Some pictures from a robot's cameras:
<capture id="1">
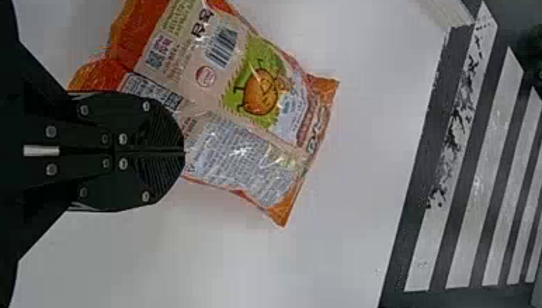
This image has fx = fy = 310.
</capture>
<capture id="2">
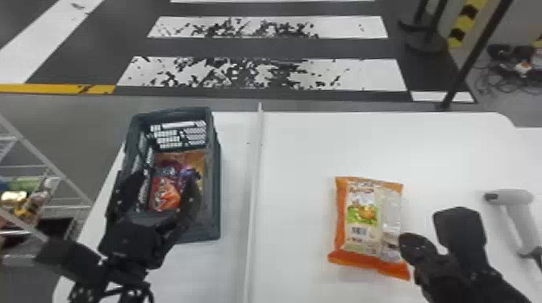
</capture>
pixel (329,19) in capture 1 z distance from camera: 37 centimeters.
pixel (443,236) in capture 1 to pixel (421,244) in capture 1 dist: 34 centimeters.
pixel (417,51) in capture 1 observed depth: 49 centimeters.
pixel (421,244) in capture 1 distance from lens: 222 centimeters.
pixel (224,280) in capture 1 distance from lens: 33 centimeters.
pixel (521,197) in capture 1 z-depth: 361 centimeters.
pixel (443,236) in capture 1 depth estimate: 242 centimeters.
